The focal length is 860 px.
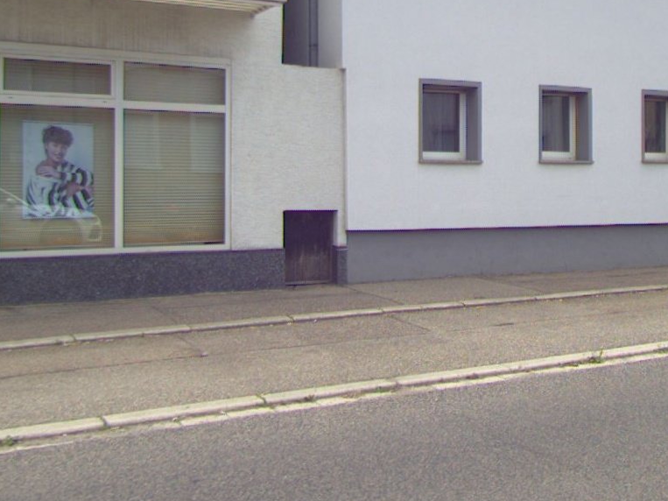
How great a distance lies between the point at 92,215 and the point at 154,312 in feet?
5.22

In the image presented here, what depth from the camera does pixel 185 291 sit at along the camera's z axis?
31.9ft

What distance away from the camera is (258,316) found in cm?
847

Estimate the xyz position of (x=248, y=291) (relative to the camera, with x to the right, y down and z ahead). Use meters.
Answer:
(-0.92, 0.42, 9.66)

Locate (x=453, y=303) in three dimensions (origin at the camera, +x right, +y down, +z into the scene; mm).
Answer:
(1280, 543, 9193)

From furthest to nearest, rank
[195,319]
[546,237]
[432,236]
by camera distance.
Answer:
1. [546,237]
2. [432,236]
3. [195,319]

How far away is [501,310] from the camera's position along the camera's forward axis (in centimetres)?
878

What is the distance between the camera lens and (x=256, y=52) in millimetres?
9984

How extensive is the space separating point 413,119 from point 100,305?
4.44 meters

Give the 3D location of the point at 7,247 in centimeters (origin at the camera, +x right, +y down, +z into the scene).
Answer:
(-325, -4, 903)

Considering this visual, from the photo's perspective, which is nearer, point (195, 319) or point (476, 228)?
point (195, 319)

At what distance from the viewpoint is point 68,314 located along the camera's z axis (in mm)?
8467

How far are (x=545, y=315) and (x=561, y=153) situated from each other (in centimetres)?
407

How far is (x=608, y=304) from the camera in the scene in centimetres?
911

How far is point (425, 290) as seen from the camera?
32.3ft

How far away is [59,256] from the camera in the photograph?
30.2 ft

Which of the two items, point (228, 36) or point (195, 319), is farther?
point (228, 36)

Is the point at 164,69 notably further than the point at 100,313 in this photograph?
Yes

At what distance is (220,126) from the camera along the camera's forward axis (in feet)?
32.4

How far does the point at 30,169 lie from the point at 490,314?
4958 millimetres

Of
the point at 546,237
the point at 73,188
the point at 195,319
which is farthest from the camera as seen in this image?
the point at 546,237

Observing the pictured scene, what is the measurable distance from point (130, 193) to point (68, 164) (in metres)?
0.70

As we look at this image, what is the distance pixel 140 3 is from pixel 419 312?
14.4 feet
